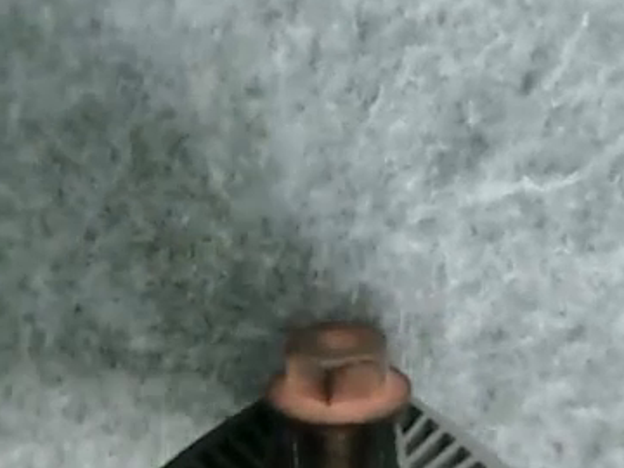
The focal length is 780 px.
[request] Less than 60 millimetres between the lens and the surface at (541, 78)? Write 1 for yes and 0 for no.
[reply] 0
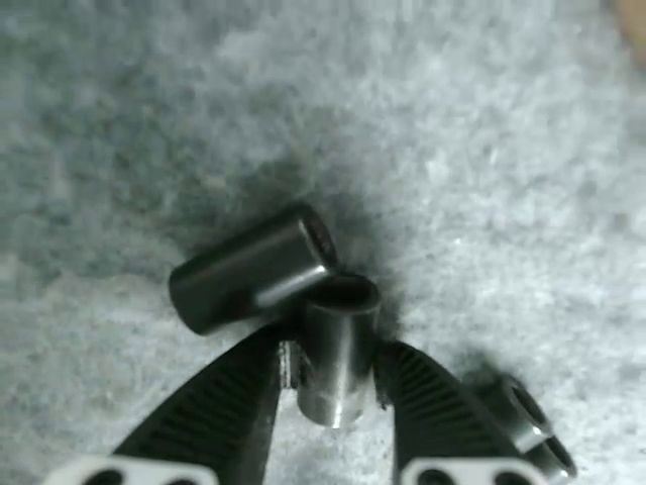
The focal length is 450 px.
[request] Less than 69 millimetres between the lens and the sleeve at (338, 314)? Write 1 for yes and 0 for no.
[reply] 0
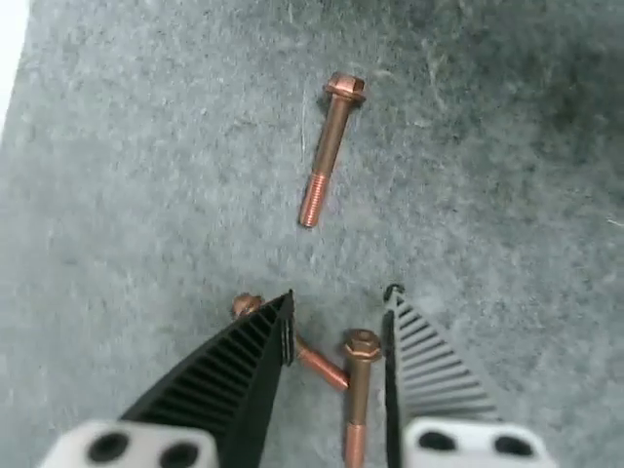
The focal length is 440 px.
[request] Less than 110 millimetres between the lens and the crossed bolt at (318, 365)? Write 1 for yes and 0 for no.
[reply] 0
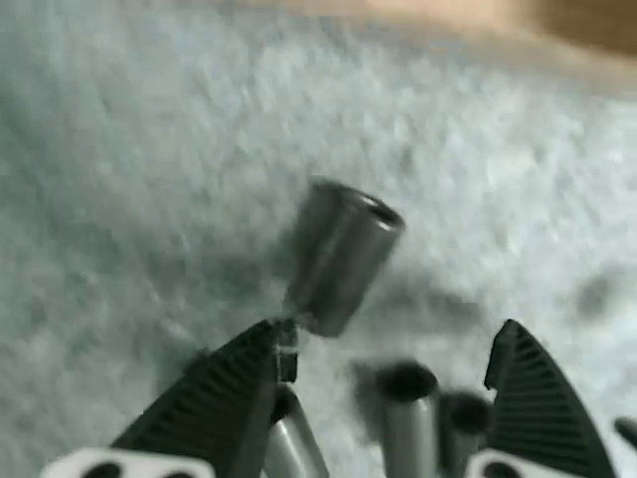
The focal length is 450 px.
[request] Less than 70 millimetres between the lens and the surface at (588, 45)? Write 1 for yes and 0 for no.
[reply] 0
